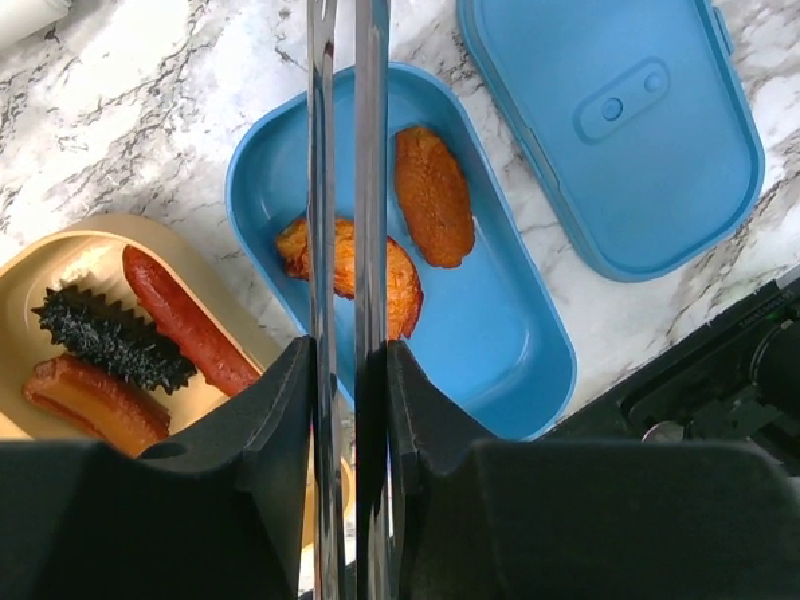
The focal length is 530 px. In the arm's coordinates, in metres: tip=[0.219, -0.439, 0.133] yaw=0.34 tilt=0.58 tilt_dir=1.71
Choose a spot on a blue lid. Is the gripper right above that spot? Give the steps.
Blue lid: pixel (602, 53)
Spot straight below the gripper: (351, 350)
Error right in the picture ≈ 0.123 m
Error up in the picture ≈ 0.091 m
Picture right, in the arm's axes = (cos(yaw), sin(yaw)) = (cos(0.34), sin(0.34)) = (0.943, 0.333)
Picture up, in the arm's axes = (-sin(yaw), cos(yaw)) = (-0.333, 0.943)
Move = error right · picture right + error up · picture up = 0.123 · (0.943, 0.333) + 0.091 · (-0.333, 0.943) = (0.086, 0.127) m
New position = tip + move = (0.219, -0.439) + (0.086, 0.127) = (0.305, -0.312) m
Length of the move = √(0.086² + 0.127²) = 0.153 m
Lined up (within 0.02 m)? 0.153 ≥ 0.02, so no
